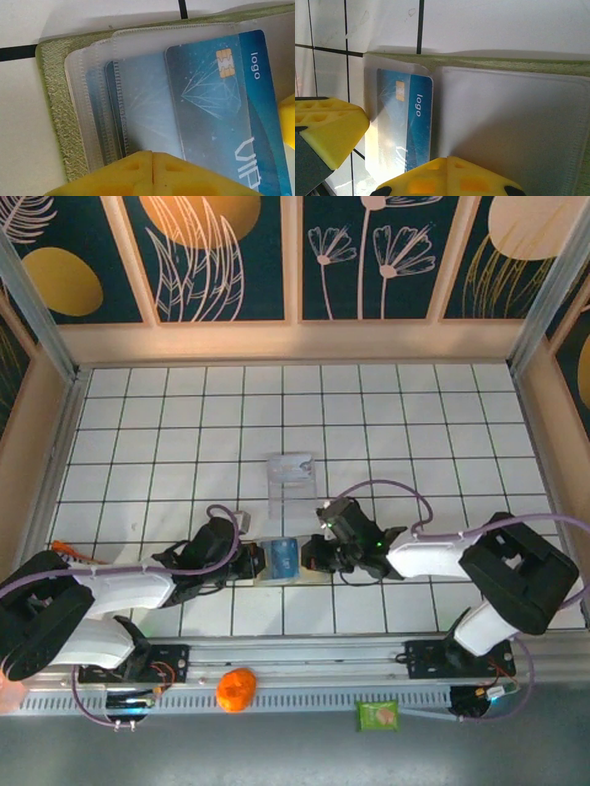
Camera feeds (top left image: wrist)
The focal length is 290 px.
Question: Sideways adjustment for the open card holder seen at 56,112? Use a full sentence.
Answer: I need to move sideways to line up with the open card holder seen at 56,112, and the move is 3 cm to the left.

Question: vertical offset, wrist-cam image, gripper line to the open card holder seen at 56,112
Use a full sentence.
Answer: In the gripper's frame, the open card holder seen at 56,112 sits relative to its pointing line, up or down, at 2 cm up.

